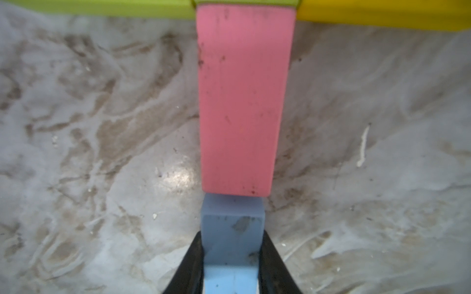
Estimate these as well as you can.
Is the light blue brick at pixel (233, 229) at a distance of less than 6.2 cm from the tips of the gripper fingers? Return a boolean.
true

